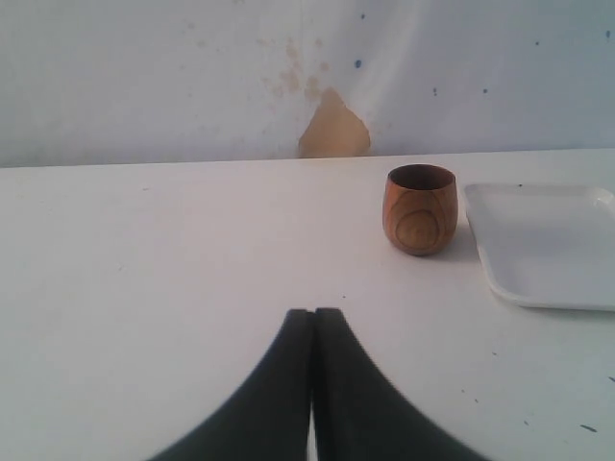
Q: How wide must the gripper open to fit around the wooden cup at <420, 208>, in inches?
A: Close to 2.9 inches.
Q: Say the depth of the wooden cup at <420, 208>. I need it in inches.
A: Close to 17.9 inches.
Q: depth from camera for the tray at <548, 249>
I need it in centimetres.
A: It's about 47.9 centimetres away.
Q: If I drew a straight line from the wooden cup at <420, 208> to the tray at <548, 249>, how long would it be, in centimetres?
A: 14.1 centimetres or so.
